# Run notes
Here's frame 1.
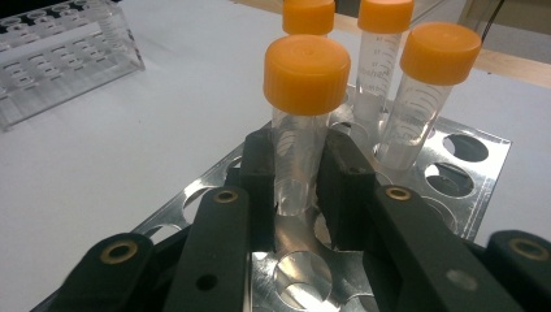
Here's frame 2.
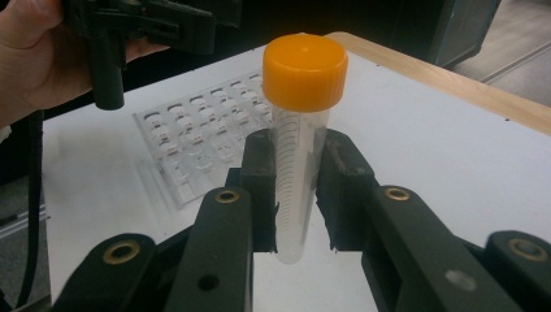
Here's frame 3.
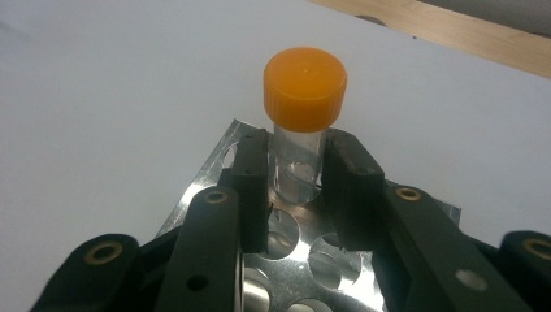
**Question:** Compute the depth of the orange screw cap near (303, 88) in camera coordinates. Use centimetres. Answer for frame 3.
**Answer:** 6.0

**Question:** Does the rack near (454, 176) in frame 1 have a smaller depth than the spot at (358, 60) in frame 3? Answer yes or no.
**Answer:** yes

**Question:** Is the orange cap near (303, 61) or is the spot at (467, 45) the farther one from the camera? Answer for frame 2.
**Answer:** spot at (467, 45)

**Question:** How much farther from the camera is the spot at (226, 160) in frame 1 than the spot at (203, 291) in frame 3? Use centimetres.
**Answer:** 7.0

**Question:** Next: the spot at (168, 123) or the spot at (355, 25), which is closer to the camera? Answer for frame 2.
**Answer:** spot at (168, 123)

